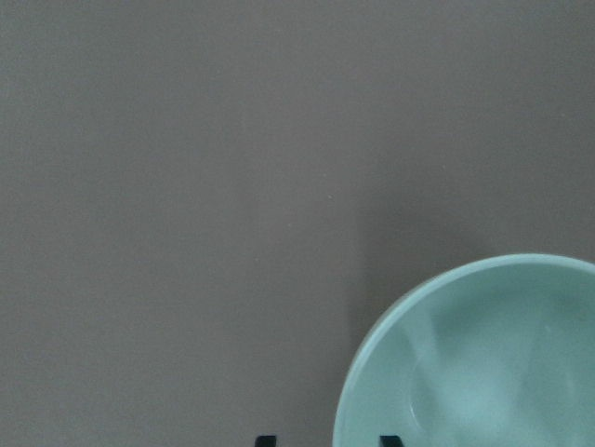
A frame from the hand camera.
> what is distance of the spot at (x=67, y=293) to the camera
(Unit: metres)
0.203m
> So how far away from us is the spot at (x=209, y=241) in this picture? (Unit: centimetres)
20.2cm
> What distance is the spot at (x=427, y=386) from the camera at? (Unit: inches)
7.7in
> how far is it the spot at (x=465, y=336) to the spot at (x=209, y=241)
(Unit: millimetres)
126mm
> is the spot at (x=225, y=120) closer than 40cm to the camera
yes
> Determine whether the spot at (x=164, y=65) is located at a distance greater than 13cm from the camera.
yes
